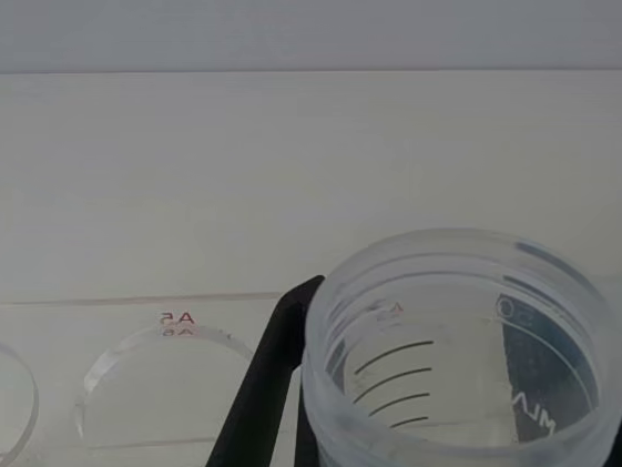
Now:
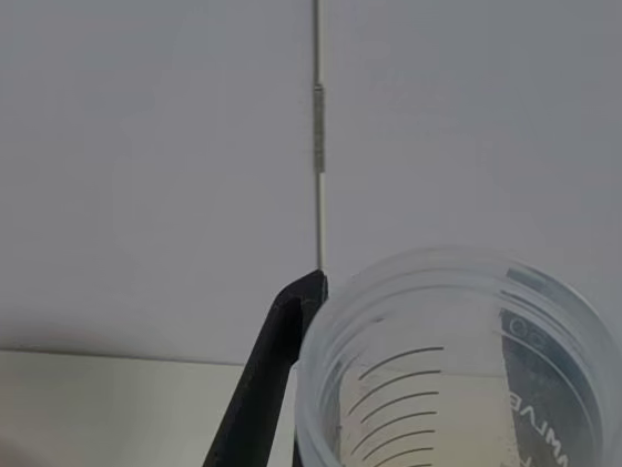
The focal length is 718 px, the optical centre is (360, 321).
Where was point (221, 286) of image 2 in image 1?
out of view
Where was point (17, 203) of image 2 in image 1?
out of view
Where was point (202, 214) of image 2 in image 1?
out of view
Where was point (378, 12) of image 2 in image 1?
out of view
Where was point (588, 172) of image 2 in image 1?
out of view
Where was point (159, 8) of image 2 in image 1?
out of view
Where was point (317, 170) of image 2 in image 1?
out of view
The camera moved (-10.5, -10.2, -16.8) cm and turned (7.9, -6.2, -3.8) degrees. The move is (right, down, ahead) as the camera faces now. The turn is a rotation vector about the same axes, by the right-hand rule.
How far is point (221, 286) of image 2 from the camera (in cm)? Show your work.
In image 1: out of view, so can't triangulate
Depth by eye ≈ 40.5 cm
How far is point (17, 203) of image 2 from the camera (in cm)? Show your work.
In image 1: out of view, so can't triangulate
Depth by eye ≈ 36.6 cm
